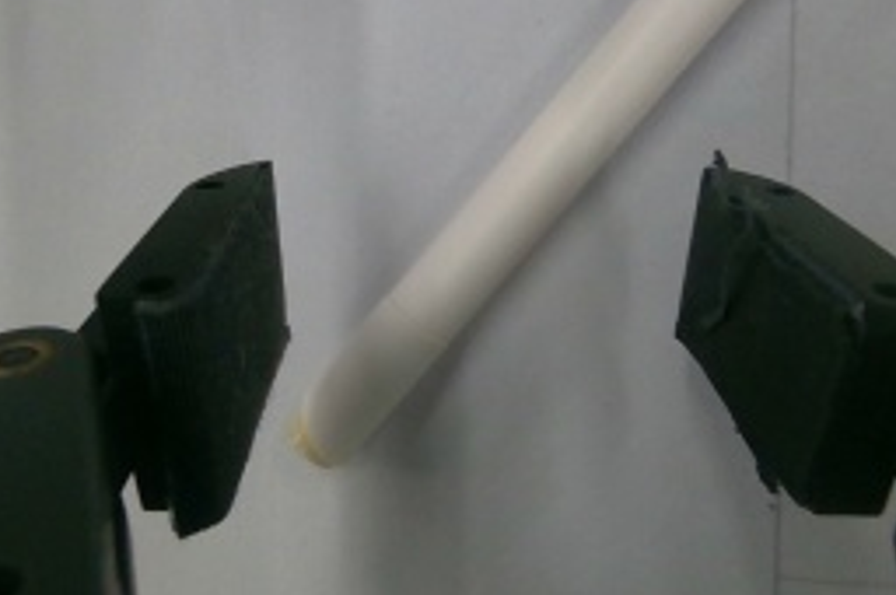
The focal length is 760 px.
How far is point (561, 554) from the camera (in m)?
0.124
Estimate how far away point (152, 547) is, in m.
0.134
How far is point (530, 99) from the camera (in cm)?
12.3
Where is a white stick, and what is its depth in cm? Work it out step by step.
Pixel: (456, 285)
Endpoints: (533, 126), (589, 174)
Apparent span = √((589 − 533)² + (174 − 126)²) = 74 px
True span ≈ 1.1 cm
Depth = focal length × true span / apparent span = 760 × 1.1 / 74 = 11.3 cm
